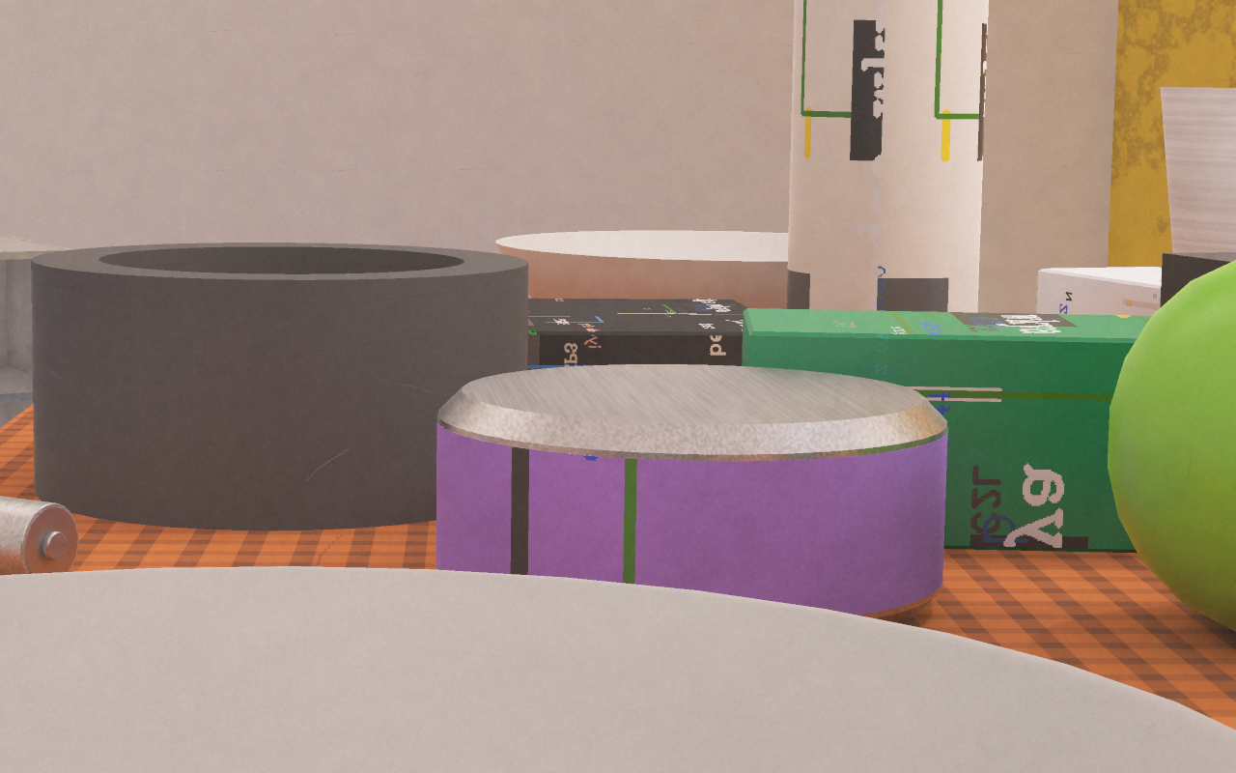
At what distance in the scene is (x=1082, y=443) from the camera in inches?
17.56

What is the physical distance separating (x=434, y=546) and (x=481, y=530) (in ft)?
0.229

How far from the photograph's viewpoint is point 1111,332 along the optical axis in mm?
454

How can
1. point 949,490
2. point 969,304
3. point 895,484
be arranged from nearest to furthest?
point 895,484 < point 949,490 < point 969,304

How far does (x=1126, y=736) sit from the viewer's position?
0.780 feet

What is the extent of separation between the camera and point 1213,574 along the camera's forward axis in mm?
360

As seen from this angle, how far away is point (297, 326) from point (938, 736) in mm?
226

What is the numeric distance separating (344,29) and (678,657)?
117.08 inches

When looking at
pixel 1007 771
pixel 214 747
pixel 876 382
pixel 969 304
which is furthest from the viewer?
pixel 969 304

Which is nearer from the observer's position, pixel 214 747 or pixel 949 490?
pixel 214 747

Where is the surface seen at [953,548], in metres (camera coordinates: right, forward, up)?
(0.063, 0.450, -0.030)

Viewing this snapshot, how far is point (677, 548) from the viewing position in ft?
1.181

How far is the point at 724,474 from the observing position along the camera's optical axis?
359 mm

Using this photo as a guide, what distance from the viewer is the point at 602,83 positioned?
339.4 centimetres

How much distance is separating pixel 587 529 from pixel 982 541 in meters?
0.113

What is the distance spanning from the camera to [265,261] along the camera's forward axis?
0.538 metres

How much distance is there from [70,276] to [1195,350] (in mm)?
221

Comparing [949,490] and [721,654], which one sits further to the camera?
[949,490]

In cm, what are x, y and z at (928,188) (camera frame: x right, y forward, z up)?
(8.3, 64.1, 5.3)

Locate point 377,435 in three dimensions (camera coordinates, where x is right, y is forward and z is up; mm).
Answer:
(-46, 461, -9)

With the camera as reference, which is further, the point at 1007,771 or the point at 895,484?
the point at 895,484

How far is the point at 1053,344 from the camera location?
0.444 m

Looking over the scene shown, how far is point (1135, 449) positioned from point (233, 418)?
175 mm
